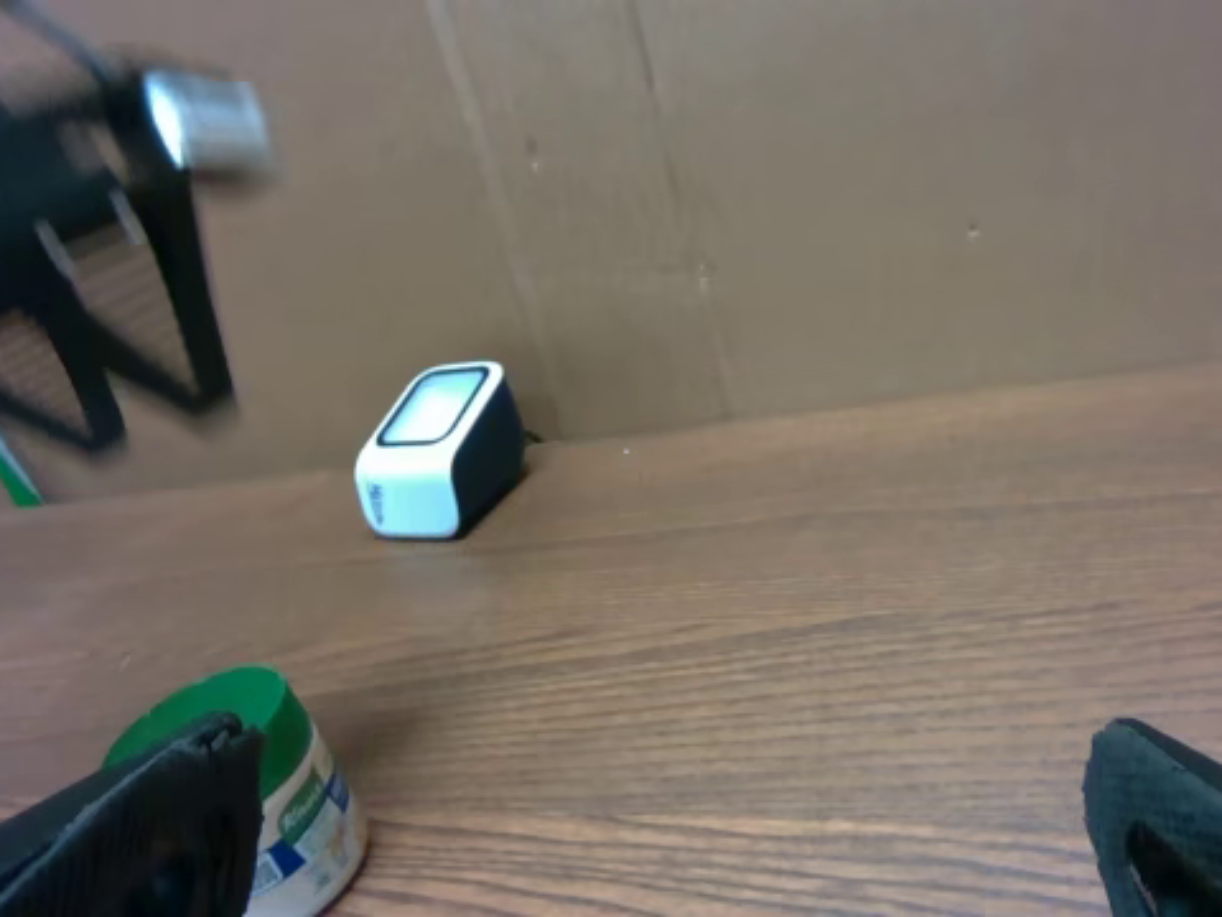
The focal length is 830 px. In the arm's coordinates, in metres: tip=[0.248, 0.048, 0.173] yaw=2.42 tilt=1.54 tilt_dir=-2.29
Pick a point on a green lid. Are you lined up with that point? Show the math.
Green lid: pixel (245, 691)
Where the gripper would land if lowered vertically: below the picture
Offset right in the picture: about -0.200 m
Offset up in the picture: about 0.171 m
Picture right, in the arm's axes = (cos(yaw), sin(yaw)) = (cos(2.42), sin(2.42)) = (-0.751, 0.661)
Picture up, in the arm's axes = (-sin(yaw), cos(yaw)) = (-0.661, -0.751)
Move = offset right * picture right + offset up * picture up = -0.200 * (-0.751, 0.661) + 0.171 * (-0.661, -0.751) = (0.037, -0.261) m
New position = tip + move = (0.248, 0.048) + (0.037, -0.261) = (0.285, -0.213) m
Distance to move = sqrt(0.037^2 + (-0.261)^2) = 0.264 m
Lined up (within 0.02 m)? 0.264 >= 0.02, so no
